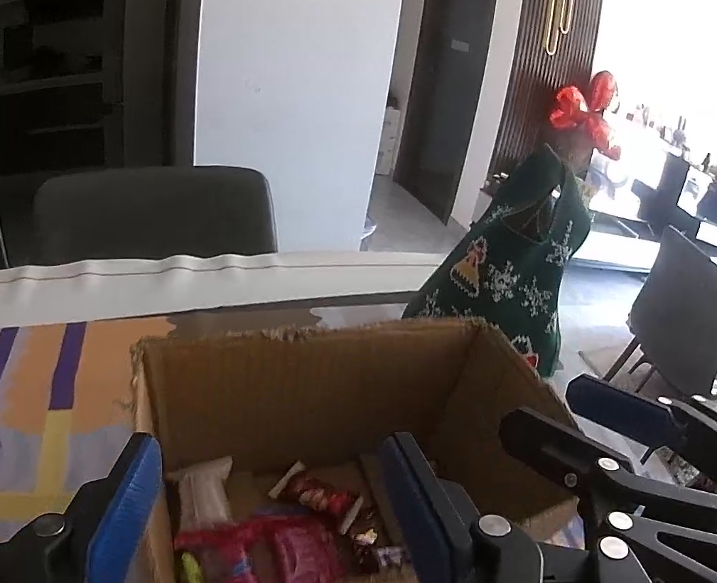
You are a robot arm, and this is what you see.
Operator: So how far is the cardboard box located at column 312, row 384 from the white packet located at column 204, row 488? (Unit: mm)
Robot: Around 105 mm
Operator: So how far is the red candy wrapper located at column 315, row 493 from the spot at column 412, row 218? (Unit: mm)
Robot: Around 2815 mm
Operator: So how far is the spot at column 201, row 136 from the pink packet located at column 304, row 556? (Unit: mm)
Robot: Around 1214 mm
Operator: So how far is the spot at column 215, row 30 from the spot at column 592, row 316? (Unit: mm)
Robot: Around 2385 mm
